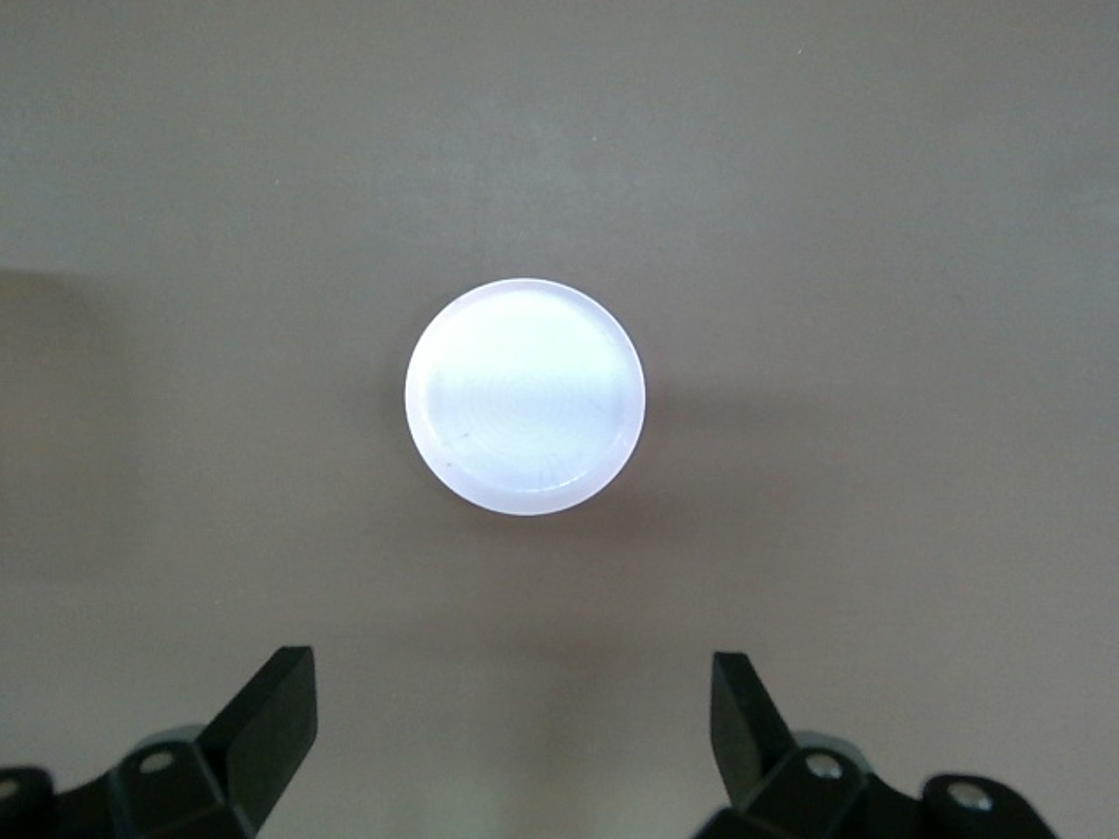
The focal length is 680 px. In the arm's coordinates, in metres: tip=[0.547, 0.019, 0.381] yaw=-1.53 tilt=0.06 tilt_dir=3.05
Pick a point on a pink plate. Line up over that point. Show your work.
Pink plate: at (523, 395)
Spot straight below the gripper: (549, 412)
Offset right in the picture ~ -0.019 m
Offset up in the picture ~ 0.014 m
Picture right, in the arm's axes = (cos(yaw), sin(yaw)) = (cos(-1.53), sin(-1.53)) = (0.041, -0.999)
Picture up, in the arm's axes = (-sin(yaw), cos(yaw)) = (0.999, 0.041)
Move = offset right * picture right + offset up * picture up = -0.019 * (0.041, -0.999) + 0.014 * (0.999, 0.041) = (0.013, 0.020) m
New position = tip + move = (0.547, 0.019) + (0.013, 0.020) = (0.560, 0.039) m
Distance to move = sqrt(0.013**2 + 0.020**2) = 0.024 m
Already lined up (within 0.02 m)? 0.024 >= 0.02, so no
